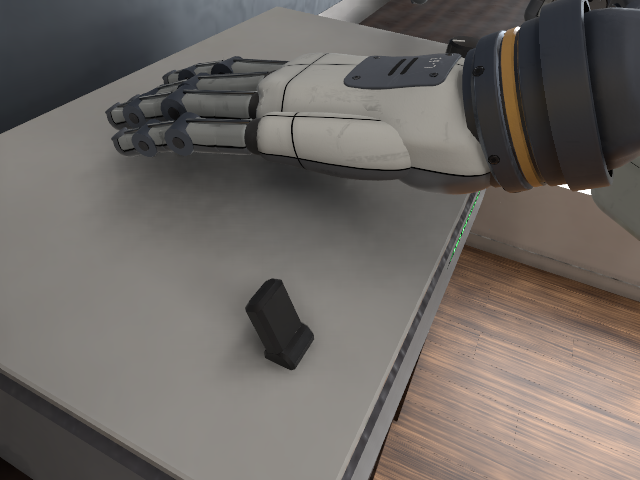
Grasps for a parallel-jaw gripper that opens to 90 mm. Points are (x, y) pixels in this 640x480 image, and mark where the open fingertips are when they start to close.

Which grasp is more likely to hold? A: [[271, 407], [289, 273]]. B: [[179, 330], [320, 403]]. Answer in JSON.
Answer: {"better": "A", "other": "slips"}

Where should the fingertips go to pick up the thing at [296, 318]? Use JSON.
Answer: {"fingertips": [[231, 313], [319, 351]]}

